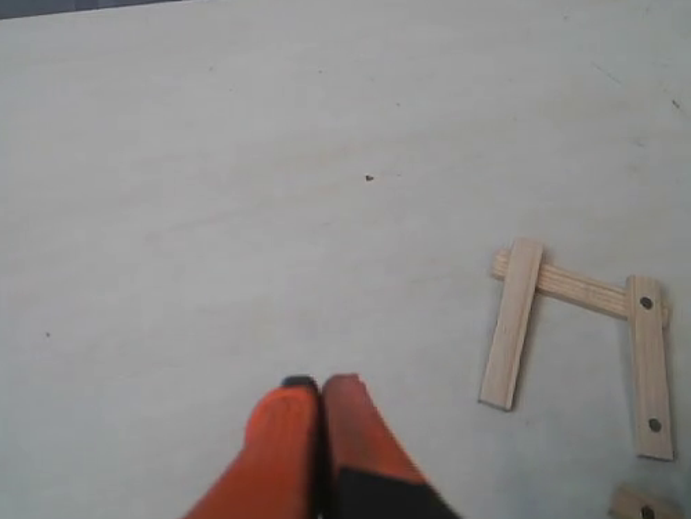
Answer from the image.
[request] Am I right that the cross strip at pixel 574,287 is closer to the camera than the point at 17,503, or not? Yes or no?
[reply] no
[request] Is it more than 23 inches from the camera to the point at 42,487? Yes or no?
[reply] no
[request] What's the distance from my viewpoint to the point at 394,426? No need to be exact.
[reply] Its depth is about 38 centimetres.
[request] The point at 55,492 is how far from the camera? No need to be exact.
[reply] That's 34 centimetres.
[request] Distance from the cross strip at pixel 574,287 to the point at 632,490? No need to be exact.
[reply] Roughly 12 centimetres in a straight line.
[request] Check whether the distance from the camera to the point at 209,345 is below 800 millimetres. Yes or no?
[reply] yes
